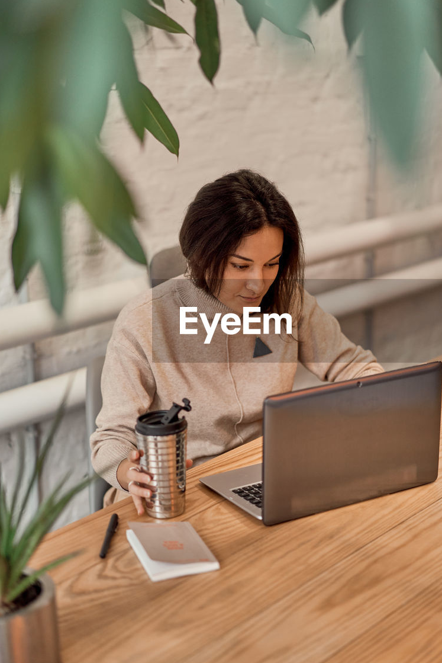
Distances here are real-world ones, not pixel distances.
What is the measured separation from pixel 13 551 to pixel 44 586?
5 cm

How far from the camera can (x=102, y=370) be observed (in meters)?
1.55

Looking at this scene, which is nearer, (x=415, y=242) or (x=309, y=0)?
(x=309, y=0)

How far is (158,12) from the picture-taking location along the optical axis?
0.80ft

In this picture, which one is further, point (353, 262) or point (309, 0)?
point (353, 262)

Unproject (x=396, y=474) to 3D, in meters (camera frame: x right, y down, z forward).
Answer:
(0.27, 0.22, 1.22)

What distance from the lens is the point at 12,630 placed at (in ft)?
2.53

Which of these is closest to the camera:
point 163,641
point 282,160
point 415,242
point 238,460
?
point 163,641

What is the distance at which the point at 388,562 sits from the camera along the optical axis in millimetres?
1038

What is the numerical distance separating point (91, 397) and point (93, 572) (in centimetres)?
55

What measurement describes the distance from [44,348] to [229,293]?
2.56 ft

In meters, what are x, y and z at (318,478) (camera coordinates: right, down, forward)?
(0.14, 0.21, 1.14)

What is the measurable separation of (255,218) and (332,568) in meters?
0.73

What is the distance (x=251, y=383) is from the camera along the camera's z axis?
1.65 m

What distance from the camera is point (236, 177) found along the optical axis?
1.57 metres

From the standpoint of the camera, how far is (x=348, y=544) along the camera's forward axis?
1085mm

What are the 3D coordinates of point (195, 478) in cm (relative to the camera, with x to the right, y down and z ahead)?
(-4, 24, 130)

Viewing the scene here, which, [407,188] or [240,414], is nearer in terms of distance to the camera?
[407,188]

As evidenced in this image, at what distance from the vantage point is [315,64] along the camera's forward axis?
227mm

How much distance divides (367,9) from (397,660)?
2.53ft

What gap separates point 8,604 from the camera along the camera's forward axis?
80 cm

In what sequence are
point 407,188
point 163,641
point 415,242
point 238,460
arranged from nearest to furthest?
point 407,188 → point 163,641 → point 238,460 → point 415,242

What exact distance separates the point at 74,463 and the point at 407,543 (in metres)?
1.40
